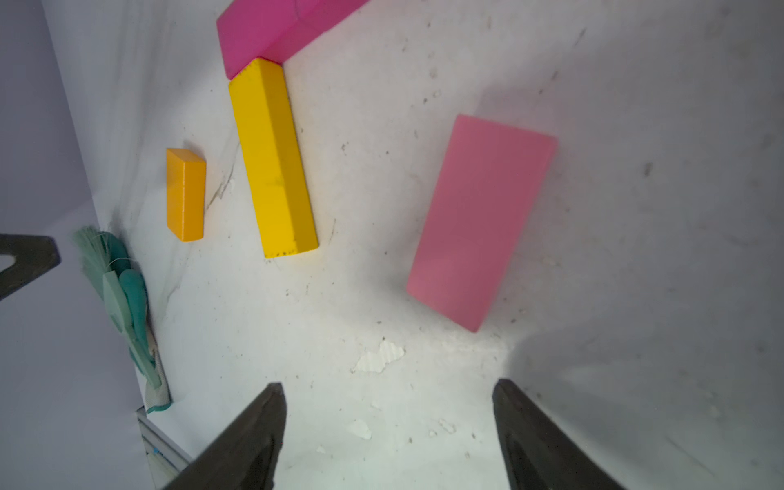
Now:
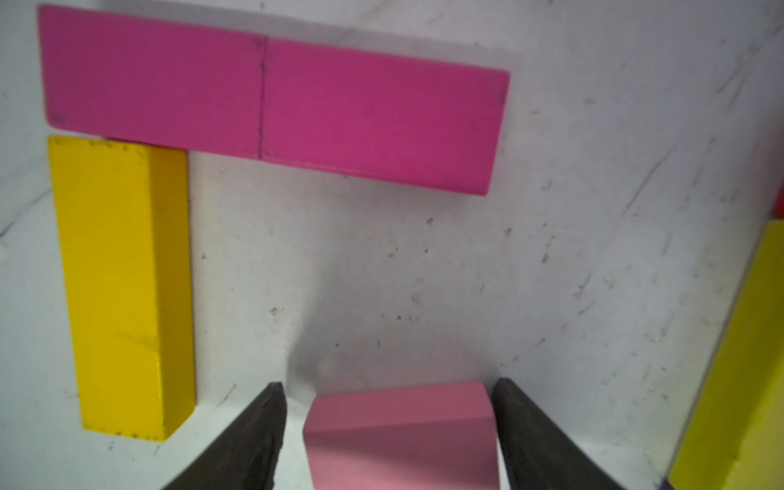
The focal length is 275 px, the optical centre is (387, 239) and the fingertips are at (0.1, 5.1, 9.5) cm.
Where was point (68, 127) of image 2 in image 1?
[233, 73]
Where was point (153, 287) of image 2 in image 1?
[274, 143]
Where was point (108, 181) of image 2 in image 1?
[248, 90]
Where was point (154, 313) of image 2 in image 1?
[277, 161]
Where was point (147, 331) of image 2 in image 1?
[276, 174]
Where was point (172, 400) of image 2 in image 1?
[298, 226]
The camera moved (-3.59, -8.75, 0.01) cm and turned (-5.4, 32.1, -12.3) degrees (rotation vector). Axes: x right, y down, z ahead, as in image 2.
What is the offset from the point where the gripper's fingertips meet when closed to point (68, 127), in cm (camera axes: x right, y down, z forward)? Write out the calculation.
Match in image 1: (233, 73)
Lens distortion: small
Without the rotation = (233, 73) rotated by (5.4, -32.1, 12.3) degrees = (-54, -197)
Shift in y = -197 - 127 = -324 px
Pixels from centre = -197 - 239 = -436 px
Depth = (focal length * move down - pixels from centre * move ahead) / shift = (275 * (-8.75) - (-436) * 0.01) / (-324) = (-2406.25 - (-4.36)) / (-324) = -2401.89 / (-324) = 7.4 cm
Right of the camera ≈ -8.6 cm
Down from the camera ≈ -2.8 cm
Offset = (right, down, depth) - fingertips = (-8.6, -2.8, 7.4) - (0.1, 5.1, 9.5) = (-8.7, -7.9, -2.1) cm
If I closed now, would that point be between the fingertips? no
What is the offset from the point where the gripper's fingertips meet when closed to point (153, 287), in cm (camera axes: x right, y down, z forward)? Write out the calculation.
Match in image 1: (274, 143)
Lens distortion: small
Without the rotation = (274, 143) rotated by (5.4, -32.1, 12.3) degrees = (38, -12)
Shift in y = -12 - 287 = -299 px
Pixels from centre = -12 - 239 = -251 px
Depth = (focal length * move down - pixels from centre * move ahead) / shift = (275 * (-8.75) - (-251) * 0.01) / (-299) = (-2406.25 - (-2.51)) / (-299) = -2403.74 / (-299) = 8.0 cm
Right of the camera = (x - centre x) * depth / focal length = (153 - 387) * 8.0 / 275 = -6.8 cm
Down from the camera = (y - centre y) * depth / focal length = (287 - 239) * 8.0 / 275 = 1.4 cm
Offset = (right, down, depth) - fingertips = (-6.8, 1.4, 8.0) - (0.1, 5.1, 9.5) = (-6.9, -3.7, -1.5) cm
If I closed now, would that point be between the fingertips? no
